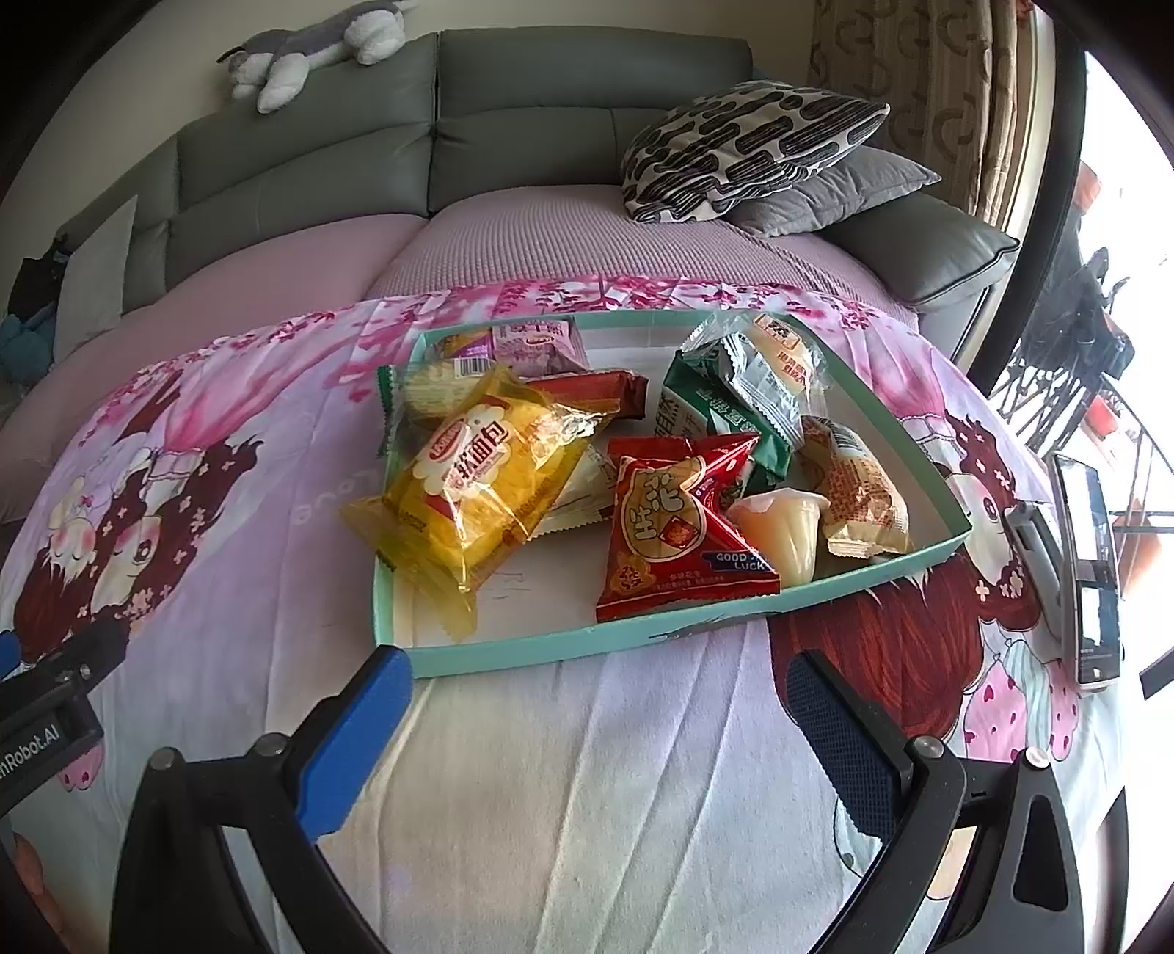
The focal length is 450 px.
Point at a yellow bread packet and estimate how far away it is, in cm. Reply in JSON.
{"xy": [470, 498], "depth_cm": 15.8}
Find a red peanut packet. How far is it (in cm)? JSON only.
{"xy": [674, 548], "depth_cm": 16.6}
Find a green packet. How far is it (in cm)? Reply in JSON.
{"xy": [695, 405], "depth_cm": 20.8}
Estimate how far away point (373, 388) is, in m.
0.285
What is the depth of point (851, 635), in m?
0.180
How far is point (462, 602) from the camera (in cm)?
15.4
